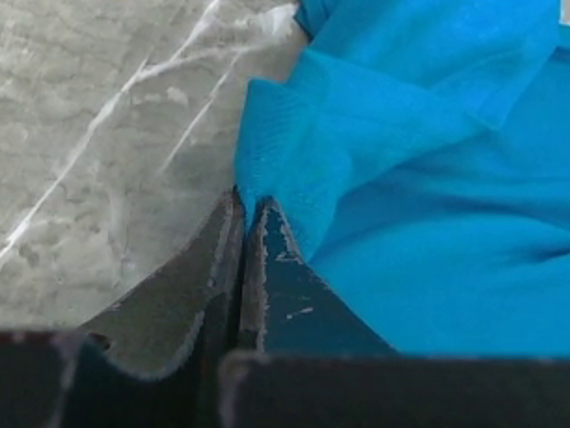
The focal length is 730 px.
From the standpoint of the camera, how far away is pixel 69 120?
0.26 metres

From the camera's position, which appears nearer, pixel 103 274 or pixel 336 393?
pixel 336 393

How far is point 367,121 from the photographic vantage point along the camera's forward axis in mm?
235

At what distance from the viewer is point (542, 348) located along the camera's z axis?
0.34 metres

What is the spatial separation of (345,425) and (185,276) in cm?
7.0

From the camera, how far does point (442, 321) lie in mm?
316

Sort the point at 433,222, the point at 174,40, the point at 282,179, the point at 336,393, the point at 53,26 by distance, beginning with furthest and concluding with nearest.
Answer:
1. the point at 433,222
2. the point at 174,40
3. the point at 53,26
4. the point at 282,179
5. the point at 336,393

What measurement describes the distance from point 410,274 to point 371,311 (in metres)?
0.02

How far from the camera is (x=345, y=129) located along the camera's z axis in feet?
0.75

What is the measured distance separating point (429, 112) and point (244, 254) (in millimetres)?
155

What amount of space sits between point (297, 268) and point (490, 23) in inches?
8.26

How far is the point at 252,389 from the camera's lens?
0.112 feet

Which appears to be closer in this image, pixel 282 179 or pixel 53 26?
pixel 282 179

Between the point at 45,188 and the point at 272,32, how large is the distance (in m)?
0.11

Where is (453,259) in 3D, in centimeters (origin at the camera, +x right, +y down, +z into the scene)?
(7.1, 1.9, 31.4)

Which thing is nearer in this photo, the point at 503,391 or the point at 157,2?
the point at 503,391

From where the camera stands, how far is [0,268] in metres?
0.25

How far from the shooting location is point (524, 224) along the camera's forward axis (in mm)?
325

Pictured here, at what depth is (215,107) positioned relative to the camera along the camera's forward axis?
28.5 centimetres

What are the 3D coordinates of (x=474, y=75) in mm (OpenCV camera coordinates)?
(75, -55, 285)

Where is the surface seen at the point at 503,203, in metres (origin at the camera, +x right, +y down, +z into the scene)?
(0.096, -0.005, 0.321)

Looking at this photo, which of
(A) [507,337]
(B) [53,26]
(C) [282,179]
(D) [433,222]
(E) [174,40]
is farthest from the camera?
(A) [507,337]
